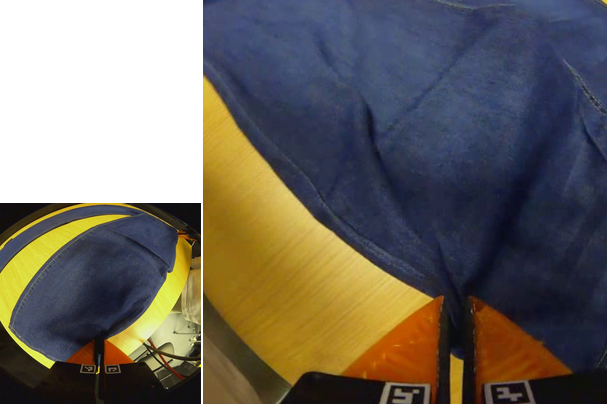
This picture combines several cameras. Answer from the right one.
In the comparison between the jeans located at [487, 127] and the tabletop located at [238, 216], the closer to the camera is the jeans.
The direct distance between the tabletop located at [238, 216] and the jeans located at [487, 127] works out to seven inches.
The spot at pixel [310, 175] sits seven inches from the camera.
